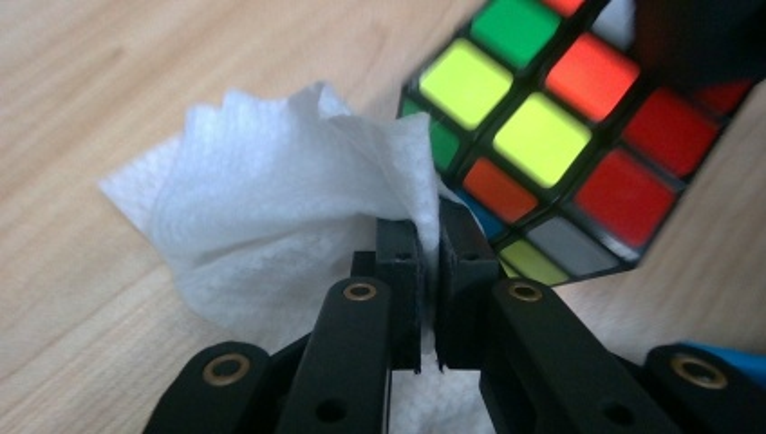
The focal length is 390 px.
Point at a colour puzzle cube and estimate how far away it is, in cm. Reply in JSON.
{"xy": [573, 143], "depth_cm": 7.5}
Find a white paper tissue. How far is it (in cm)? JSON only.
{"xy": [253, 198], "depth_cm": 10.7}
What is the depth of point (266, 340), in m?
0.105
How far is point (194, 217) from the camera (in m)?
0.110
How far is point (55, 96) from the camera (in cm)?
13.4
